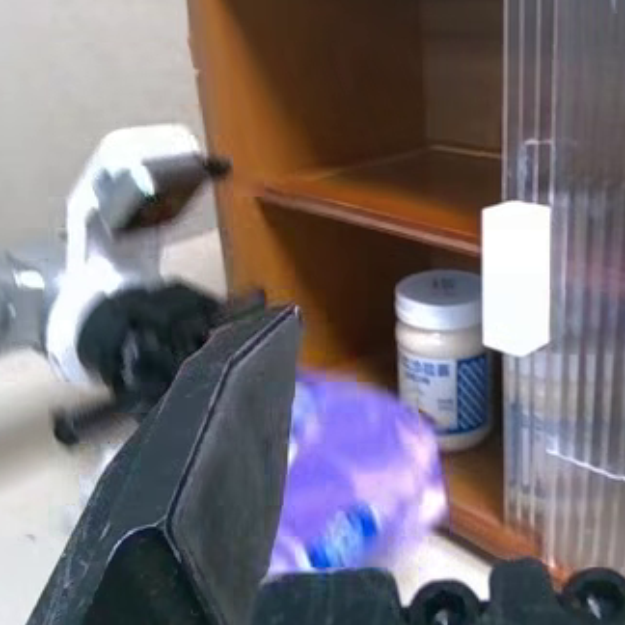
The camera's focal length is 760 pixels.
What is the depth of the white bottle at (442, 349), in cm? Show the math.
Physical size ≈ 9.8 cm
Endpoints: (439, 270), (447, 449)
Size in pixels = √((447 − 439)² + (449 − 270)²) = 179 px
Depth = focal length × physical size / size in pixels = 760 × 9.8 / 179 = 41.6 cm
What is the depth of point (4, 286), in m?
0.349
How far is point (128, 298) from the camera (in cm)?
34.4
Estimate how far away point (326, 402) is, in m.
0.272
